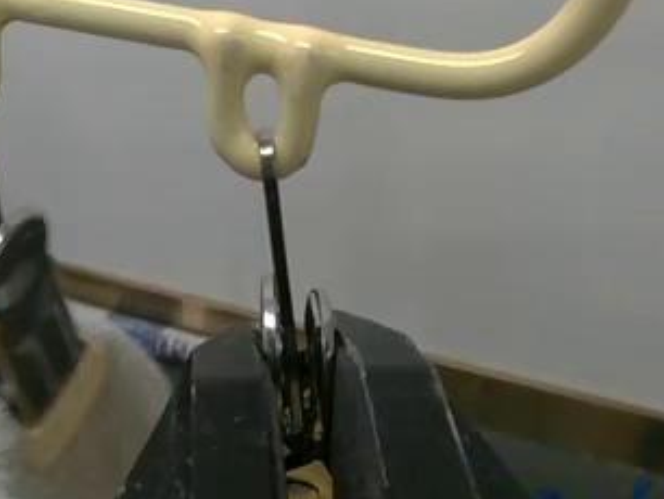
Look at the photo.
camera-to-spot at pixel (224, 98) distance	4.1 inches
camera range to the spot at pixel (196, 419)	2.9 inches
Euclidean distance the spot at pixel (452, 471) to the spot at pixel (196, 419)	0.9 inches
